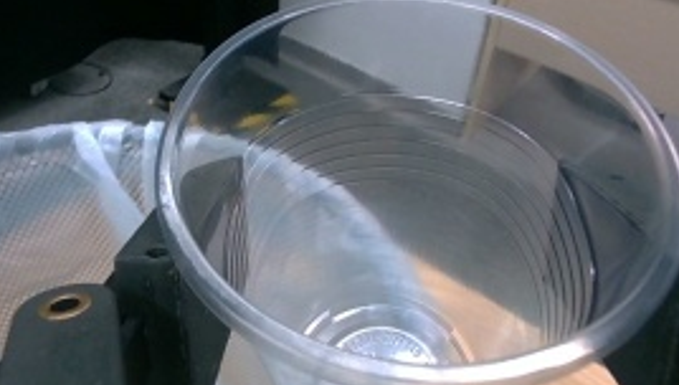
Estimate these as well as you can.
Query: Identify the one closer to the camera: the point at x=604, y=219 or the point at x=627, y=317.
Result: The point at x=627, y=317.
Query: Estimate how far from the lens the point at x=667, y=105 is. Answer in cm.
Result: 132.3 centimeters.
Query: From the camera, how far is the point at x=224, y=21? Answer in cm.
Result: 162.8 centimeters.
Query: What is the depth value of the point at x=487, y=155? Answer in cm.
Result: 15.6 centimeters.
Query: For this image, determine the depth of the point at x=13, y=211. Answer in cm.
Result: 25.8 centimeters.
Query: I need the actual distance from the point at x=627, y=317 to the point at x=604, y=219, not the on-screen one. Answer in cm.
Result: 3.7 centimeters.
Query: Estimate depth: the point at x=150, y=8. Answer in cm.
Result: 187.2 centimeters.
